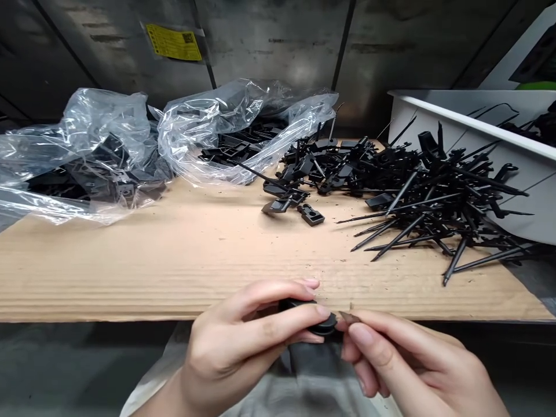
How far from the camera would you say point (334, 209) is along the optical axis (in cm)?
24.7

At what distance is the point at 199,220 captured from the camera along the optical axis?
0.23m

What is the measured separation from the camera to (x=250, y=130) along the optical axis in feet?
1.23

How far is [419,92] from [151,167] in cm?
53.7

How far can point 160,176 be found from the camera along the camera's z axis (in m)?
0.25

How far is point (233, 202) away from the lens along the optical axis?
0.849 feet

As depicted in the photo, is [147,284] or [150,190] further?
[150,190]

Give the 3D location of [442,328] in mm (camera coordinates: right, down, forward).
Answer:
(157, 152, 172)

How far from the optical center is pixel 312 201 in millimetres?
260

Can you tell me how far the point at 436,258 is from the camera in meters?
0.19

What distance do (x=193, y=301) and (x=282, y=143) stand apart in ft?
0.79

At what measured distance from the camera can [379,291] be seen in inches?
6.59

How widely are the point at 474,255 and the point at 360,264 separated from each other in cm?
12.8

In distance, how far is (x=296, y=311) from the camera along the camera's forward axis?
11.0 centimetres

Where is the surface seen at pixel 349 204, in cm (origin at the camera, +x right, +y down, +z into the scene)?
(10.0, -0.7, 25.4)

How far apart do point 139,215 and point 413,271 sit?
326mm

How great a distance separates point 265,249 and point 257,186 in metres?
0.14

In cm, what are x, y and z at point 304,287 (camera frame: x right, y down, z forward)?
(1.8, 7.1, 12.4)

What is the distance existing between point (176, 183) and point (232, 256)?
18.9 centimetres
